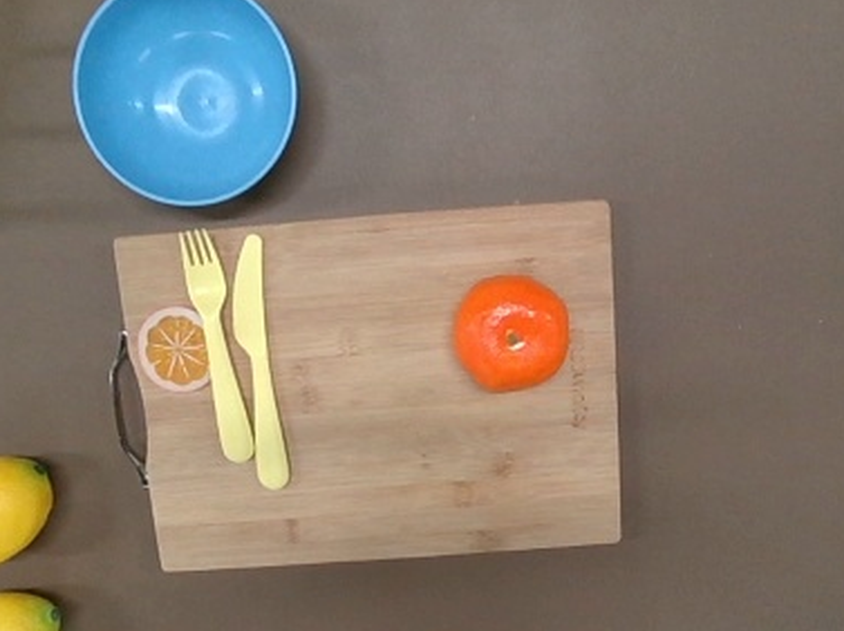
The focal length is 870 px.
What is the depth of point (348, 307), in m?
0.59
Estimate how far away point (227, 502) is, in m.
0.61
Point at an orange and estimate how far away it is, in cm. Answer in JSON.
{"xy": [511, 321], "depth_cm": 53.1}
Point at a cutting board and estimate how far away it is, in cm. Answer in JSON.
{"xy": [417, 462], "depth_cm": 60.7}
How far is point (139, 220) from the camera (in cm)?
59.0
